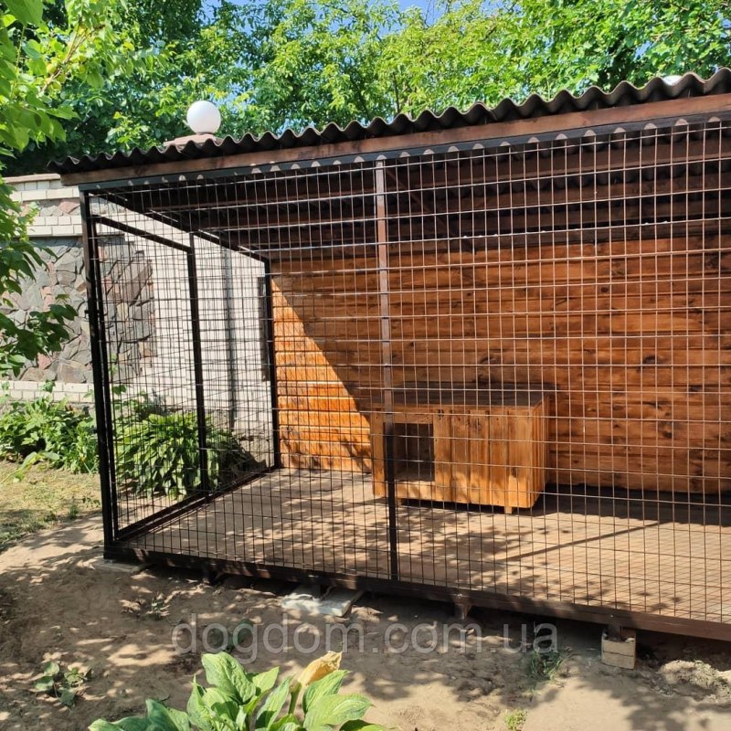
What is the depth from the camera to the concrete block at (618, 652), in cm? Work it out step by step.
Edges: (618, 630), (619, 668)
Actual size parallel to the image plane ≈ 18.9 cm
Size in the image = √((619 - 618)² + (668 - 630)²) = 38 px
Focal length ≈ 640 px
Depth = focal length × actual size / size in the image = 640 × 18.9 / 38 = 318.3 cm
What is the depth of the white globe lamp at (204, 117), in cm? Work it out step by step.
Edges: (186, 117), (221, 117)
Actual size parallel to the image plane ≈ 27.0 cm
Size in the image = 221 - 186 = 35 px
Depth = focal length × actual size / size in the image = 640 × 27.0 / 35 = 493.7 cm
